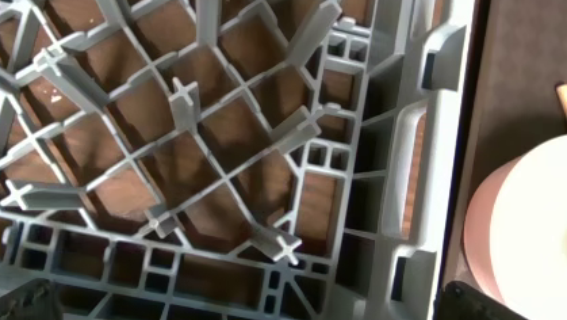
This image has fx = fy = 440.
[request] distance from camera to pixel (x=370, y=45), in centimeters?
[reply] 27.1 centimeters
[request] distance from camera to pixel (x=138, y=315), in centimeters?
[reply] 23.6 centimeters
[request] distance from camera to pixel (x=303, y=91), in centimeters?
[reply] 27.2 centimeters
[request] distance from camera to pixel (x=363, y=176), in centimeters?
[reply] 24.6 centimeters
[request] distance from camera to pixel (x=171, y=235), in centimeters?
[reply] 24.8 centimeters
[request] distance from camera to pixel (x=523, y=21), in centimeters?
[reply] 30.5 centimeters
